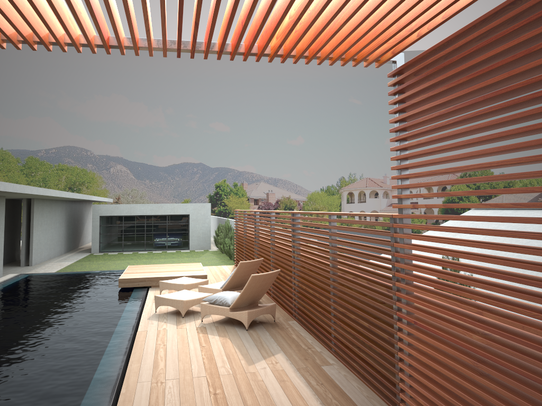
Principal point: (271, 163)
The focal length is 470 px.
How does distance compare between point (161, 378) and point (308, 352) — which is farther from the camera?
point (308, 352)

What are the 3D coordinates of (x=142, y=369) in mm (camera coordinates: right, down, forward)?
(-1466, 2341, 5322)

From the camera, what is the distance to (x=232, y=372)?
5.17 m

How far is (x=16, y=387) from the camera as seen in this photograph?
485cm

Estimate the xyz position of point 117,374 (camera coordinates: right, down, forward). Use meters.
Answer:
(-1.70, 2.34, 5.18)

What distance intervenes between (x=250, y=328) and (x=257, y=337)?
1.68 ft

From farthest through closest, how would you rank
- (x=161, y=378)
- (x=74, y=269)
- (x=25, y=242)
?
(x=25, y=242), (x=74, y=269), (x=161, y=378)

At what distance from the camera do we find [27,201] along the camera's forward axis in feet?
68.8

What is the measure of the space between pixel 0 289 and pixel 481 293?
36.2 feet

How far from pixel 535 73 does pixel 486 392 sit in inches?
78.7

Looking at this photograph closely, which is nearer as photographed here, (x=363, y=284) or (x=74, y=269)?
(x=363, y=284)

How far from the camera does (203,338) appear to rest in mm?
6529

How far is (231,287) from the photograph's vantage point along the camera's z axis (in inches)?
352

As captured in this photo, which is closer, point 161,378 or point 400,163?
point 400,163

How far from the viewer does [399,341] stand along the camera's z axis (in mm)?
4117

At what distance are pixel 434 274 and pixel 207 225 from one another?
2536 centimetres

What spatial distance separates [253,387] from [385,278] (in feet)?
5.78

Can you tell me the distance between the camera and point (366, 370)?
16.0 ft

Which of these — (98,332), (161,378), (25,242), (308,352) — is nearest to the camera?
(161,378)

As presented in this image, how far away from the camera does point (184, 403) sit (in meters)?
4.38

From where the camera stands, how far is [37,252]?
21.4 meters

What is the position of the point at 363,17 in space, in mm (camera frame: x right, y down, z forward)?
(627, -987, 3157)

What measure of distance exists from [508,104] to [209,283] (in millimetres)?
9529
